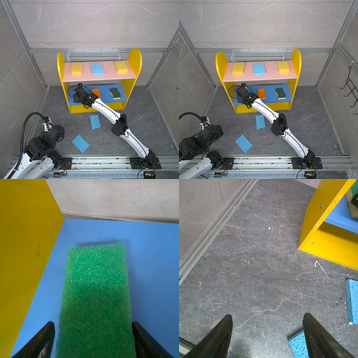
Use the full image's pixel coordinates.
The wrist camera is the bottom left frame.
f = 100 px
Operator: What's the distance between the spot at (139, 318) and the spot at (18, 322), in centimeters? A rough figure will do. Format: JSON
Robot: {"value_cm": 13}
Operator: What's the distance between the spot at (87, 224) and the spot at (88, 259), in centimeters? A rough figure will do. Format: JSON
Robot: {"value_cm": 7}
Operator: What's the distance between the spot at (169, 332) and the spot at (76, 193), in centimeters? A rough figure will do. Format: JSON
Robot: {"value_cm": 40}
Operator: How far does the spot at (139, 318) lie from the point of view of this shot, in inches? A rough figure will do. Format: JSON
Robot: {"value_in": 4}
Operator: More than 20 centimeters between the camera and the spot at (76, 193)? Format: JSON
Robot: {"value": true}
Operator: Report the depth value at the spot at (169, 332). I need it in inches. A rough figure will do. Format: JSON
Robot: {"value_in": 4}
